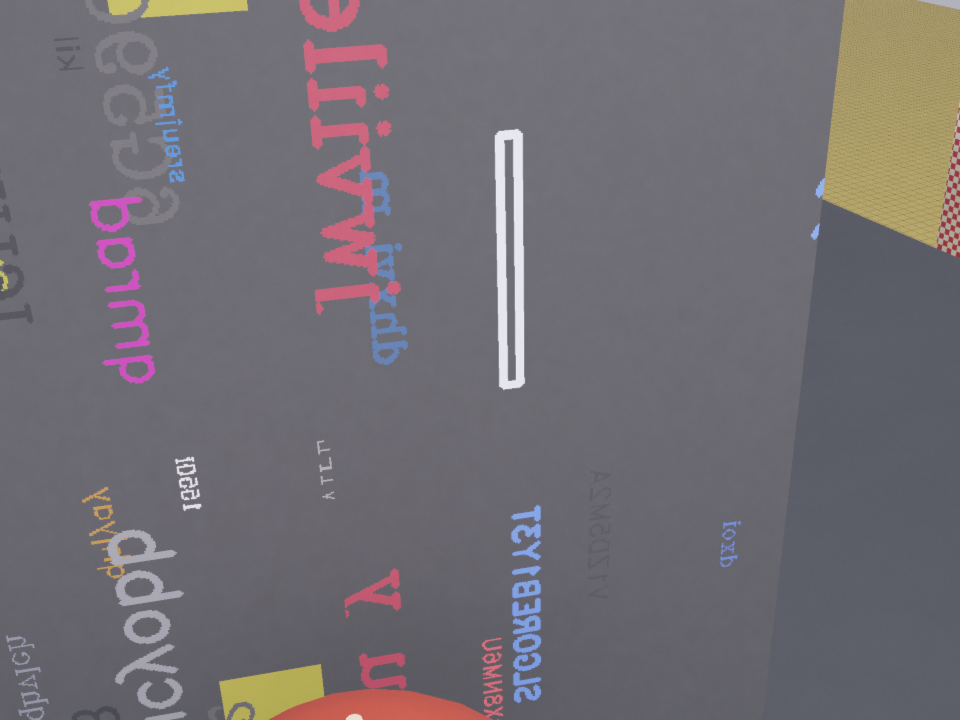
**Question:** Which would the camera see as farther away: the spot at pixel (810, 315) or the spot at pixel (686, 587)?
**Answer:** the spot at pixel (810, 315)

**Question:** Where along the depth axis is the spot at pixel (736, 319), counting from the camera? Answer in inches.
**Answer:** 9.1 inches

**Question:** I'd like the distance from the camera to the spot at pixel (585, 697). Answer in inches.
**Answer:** 10.6 inches

